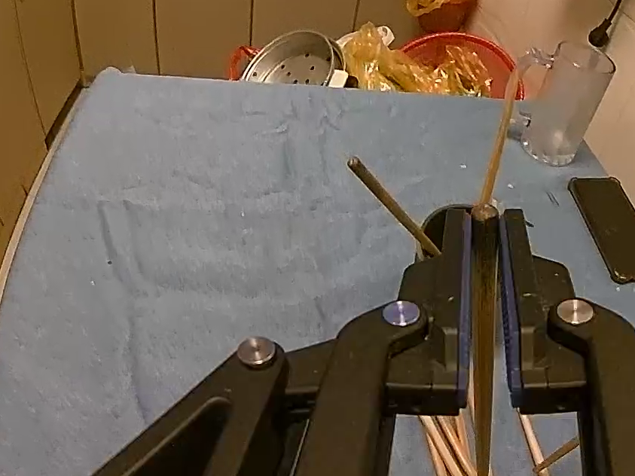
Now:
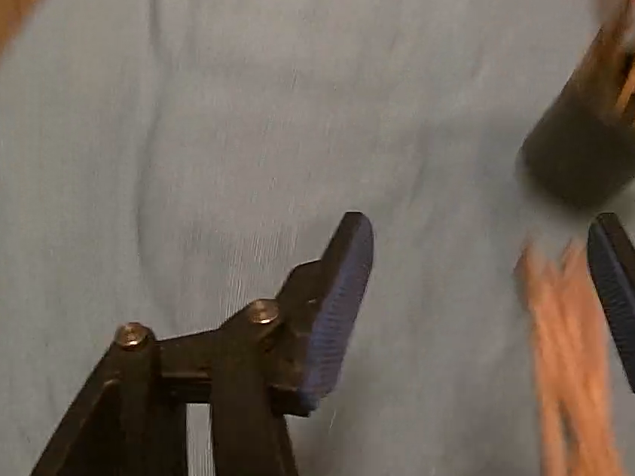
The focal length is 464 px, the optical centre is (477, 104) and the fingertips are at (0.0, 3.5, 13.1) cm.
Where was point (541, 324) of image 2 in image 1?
[431, 429]
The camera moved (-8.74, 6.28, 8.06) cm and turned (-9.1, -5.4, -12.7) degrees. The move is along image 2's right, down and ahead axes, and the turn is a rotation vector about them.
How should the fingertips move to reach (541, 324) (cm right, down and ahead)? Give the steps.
In image 1: (431, 429)
Lens distortion: too large to triangulate
Estimated depth ≈ 23.2 cm
Right of the camera ≈ 3.5 cm
Down from the camera ≈ 12.1 cm
From the fingertips = (right, down, depth) − fingertips = (3.5, 12.1, 23.2) − (0.0, 3.5, 13.1) = (3.5, 8.6, 10.1) cm
Is that point where the fingertips would close? no
